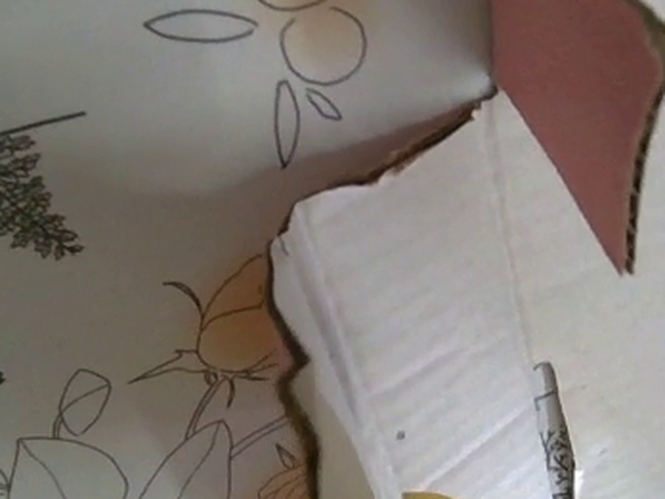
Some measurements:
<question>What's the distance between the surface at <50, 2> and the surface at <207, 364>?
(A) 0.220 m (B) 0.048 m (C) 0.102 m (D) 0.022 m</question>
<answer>(B)</answer>
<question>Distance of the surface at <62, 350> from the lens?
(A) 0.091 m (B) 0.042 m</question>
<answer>(A)</answer>
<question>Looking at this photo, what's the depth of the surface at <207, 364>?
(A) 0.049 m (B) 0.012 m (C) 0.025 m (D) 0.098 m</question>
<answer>(D)</answer>
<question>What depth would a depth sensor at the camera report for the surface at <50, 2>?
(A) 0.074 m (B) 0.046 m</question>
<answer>(A)</answer>
